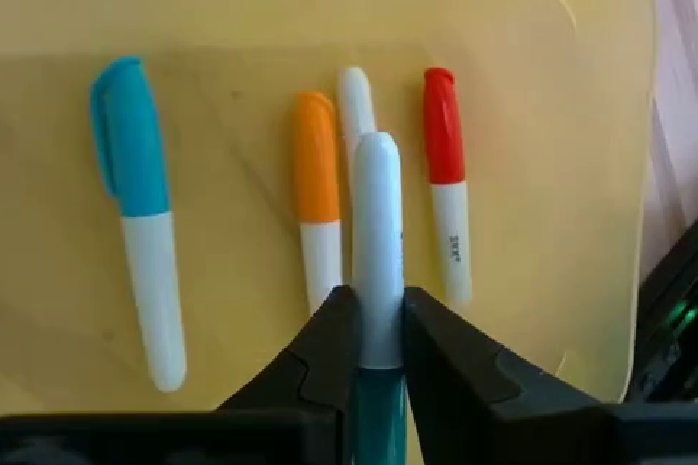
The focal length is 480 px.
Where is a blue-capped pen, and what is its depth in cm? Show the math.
Location: (139, 215)
Endpoints: (114, 61), (174, 390)
Apparent span = sqrt((174 - 114)^2 + (390 - 61)^2) = 334 px
Physical span: about 9.0 cm
Depth = focal length * physical span / apparent span = 480 * 9.0 / 334 = 12.9 cm
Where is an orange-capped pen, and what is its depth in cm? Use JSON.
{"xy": [313, 193], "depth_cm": 14.0}
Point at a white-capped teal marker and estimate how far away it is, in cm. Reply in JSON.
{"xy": [374, 251], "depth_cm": 10.0}
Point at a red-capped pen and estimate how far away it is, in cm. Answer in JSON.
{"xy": [445, 180], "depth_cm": 16.4}
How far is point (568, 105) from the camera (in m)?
0.200
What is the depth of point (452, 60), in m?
0.169
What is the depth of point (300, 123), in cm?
13.9
